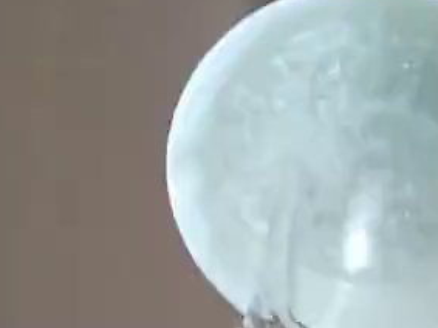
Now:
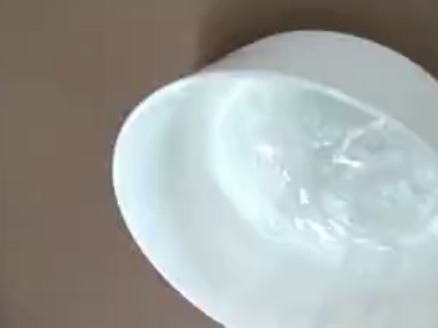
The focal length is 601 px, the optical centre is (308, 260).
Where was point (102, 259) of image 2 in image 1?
[70, 303]
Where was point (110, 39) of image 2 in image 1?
[154, 27]
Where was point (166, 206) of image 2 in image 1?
[206, 179]
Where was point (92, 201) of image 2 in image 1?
[78, 225]
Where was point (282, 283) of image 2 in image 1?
[310, 277]
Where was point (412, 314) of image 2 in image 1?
out of view
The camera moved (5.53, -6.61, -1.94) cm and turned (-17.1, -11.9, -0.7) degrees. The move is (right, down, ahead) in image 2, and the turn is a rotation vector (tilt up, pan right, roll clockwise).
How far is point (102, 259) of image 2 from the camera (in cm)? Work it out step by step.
In image 1: (70, 303)
Lens distortion: small
Without the rotation = (70, 303) rotated by (17.1, 11.9, 0.7) degrees = (203, 121)
Shift in y = 121 - 259 = -138 px
Pixels from centre = 121 - 260 = -139 px
Depth = (focal length × move down - pixels from centre × move ahead) / shift = (601 × (-6.61) - (-139) × (-1.94)) / (-138) = (-3972.61 - 269.66) / (-138) = -4242.27 / (-138) = 30.7 cm
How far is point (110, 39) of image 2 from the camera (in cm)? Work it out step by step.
In image 1: (154, 27)
Lens distortion: small
Without the rotation = (154, 27) rotated by (17.1, 11.9, 0.7) degrees = (271, -203)
Shift in y = -203 - 39 = -242 px
Pixels from centre = -203 - 260 = -463 px
Depth = (focal length × move down - pixels from centre × move ahead) / shift = (601 × (-6.61) - (-463) × (-1.94)) / (-242) = (-3972.61 - 898.22) / (-242) = -4870.83 / (-242) = 20.1 cm
